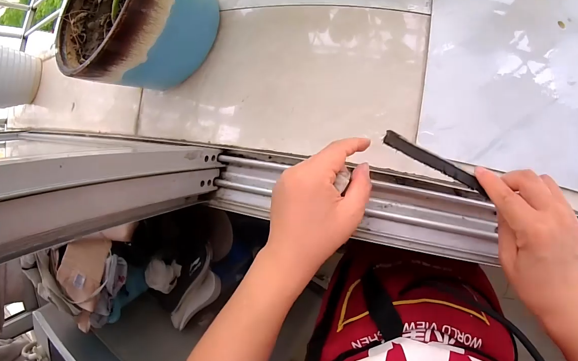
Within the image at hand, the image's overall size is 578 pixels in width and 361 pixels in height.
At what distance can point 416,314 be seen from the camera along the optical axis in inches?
12.50

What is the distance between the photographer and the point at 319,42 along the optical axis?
0.341m

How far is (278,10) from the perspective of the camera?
35.7 cm

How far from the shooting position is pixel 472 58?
11.05 inches

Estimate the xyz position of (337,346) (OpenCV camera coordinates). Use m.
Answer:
(0.057, 0.210, 0.350)

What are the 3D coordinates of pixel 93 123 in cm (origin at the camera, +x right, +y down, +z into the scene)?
(-37.0, -11.4, 49.3)

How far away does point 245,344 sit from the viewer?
24.6cm

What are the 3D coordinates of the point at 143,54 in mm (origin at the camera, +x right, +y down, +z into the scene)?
(-164, -141, 298)

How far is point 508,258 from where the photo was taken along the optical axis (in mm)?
198

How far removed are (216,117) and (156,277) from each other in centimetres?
34.1

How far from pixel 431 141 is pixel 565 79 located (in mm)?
194

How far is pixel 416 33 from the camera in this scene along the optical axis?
30.2 centimetres

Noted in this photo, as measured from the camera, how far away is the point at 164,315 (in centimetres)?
63.6

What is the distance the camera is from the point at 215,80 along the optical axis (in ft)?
1.290

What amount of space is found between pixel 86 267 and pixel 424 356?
459 mm

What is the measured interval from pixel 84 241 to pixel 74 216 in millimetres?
74
